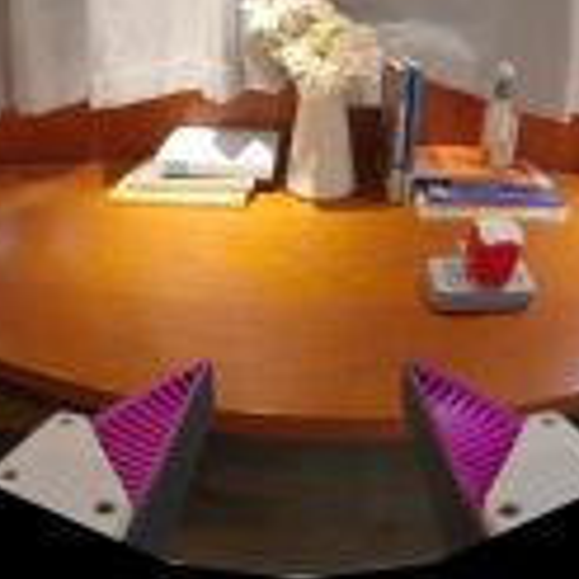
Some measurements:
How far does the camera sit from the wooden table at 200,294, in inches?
20.6 inches.
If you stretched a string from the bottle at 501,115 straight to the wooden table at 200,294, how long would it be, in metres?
Roughly 0.576 metres.
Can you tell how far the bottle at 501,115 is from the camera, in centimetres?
About 60.3 centimetres.
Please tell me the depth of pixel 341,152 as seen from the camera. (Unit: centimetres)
I'd say 67.3 centimetres.
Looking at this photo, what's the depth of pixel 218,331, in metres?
I'd estimate 0.472 metres.
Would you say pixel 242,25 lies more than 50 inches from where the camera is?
no
